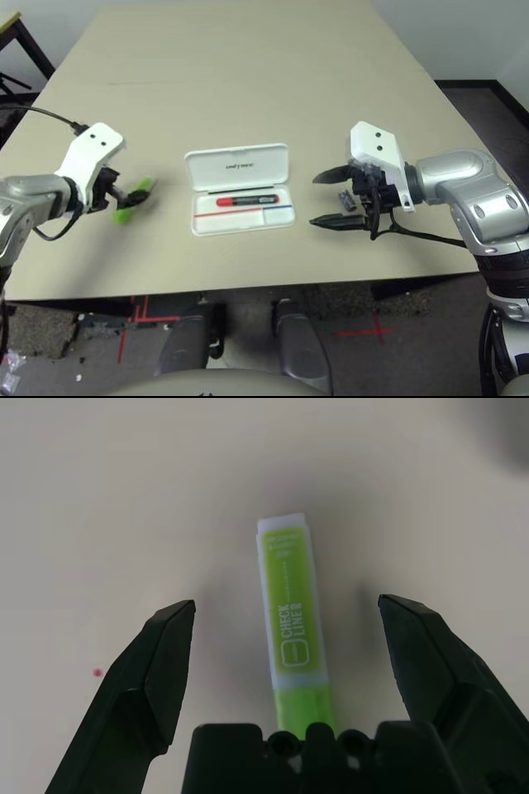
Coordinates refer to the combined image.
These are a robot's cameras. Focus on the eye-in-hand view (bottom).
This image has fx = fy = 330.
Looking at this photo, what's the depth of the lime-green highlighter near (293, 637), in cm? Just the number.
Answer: 14.2
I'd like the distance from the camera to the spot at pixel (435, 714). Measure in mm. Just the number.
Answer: 81
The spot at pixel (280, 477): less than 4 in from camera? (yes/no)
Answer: no
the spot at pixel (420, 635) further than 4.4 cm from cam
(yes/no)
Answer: yes
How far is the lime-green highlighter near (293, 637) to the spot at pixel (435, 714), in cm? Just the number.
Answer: 6.9
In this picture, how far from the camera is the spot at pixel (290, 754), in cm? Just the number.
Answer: 6.2
